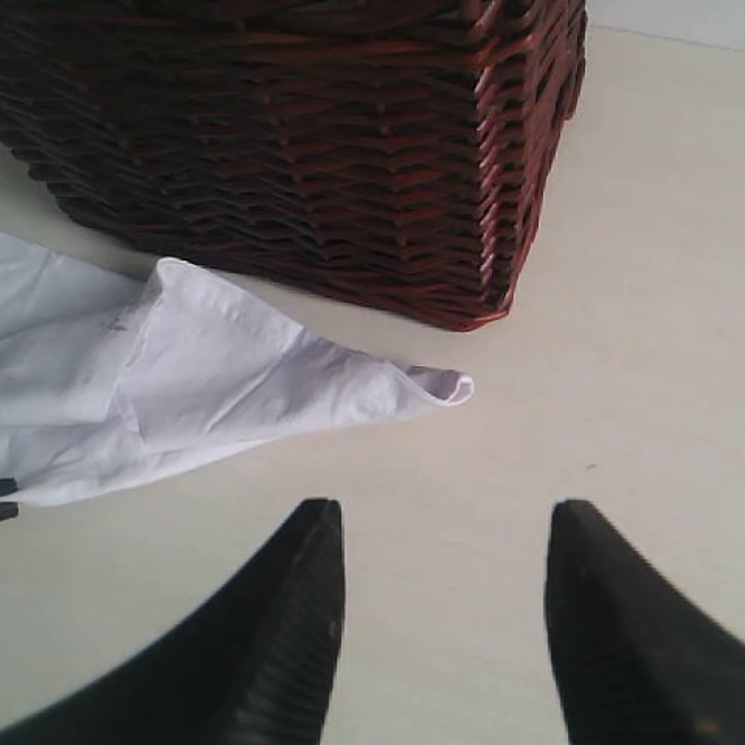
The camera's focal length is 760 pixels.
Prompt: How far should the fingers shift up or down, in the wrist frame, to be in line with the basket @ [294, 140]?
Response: Up 0.042 metres

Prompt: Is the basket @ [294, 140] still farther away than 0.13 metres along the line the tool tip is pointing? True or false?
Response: True

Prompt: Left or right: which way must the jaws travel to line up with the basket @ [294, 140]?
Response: Left

